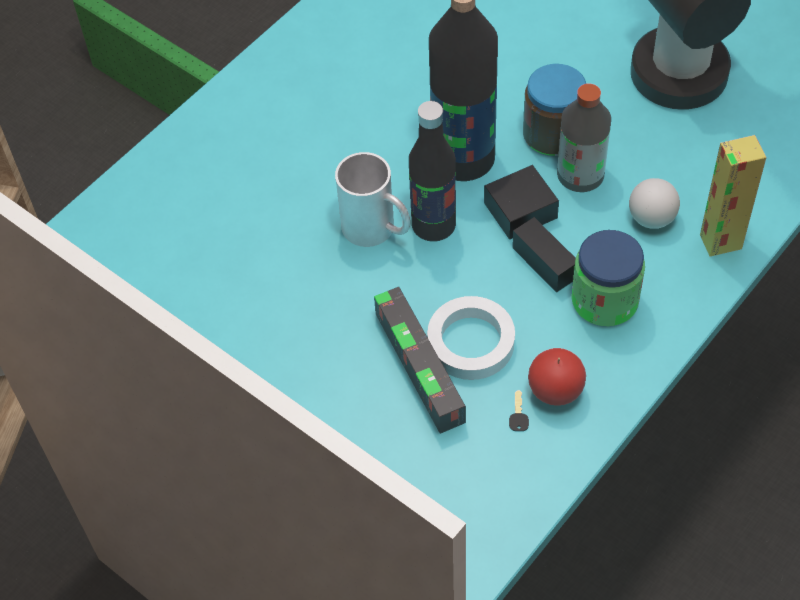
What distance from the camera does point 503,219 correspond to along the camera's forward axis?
1.955 metres

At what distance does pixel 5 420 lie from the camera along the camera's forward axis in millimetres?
2838

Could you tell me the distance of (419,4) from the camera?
2216 mm

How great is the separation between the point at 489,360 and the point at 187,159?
543 mm

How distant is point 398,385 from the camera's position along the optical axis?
1.850 meters

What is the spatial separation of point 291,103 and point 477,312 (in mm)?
454

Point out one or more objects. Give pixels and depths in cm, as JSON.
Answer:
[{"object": "ball", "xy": [654, 203], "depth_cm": 191.8}, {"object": "box", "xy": [732, 195], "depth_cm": 183.5}]

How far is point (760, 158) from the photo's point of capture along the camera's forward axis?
5.857ft

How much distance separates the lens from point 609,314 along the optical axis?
185.7 centimetres

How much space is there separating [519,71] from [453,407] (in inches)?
23.30

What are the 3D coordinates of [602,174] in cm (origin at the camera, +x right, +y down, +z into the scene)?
(27.5, -17.0, 199.8)

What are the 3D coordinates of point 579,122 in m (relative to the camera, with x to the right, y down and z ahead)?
(0.232, -0.230, 1.906)

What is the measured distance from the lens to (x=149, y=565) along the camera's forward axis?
241.6 centimetres

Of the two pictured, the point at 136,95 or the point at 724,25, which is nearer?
the point at 724,25

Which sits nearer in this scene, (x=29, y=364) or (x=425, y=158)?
(x=425, y=158)

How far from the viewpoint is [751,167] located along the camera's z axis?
179.5 cm

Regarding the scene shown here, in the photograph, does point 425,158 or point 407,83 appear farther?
point 407,83

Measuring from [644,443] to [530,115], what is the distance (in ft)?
3.220
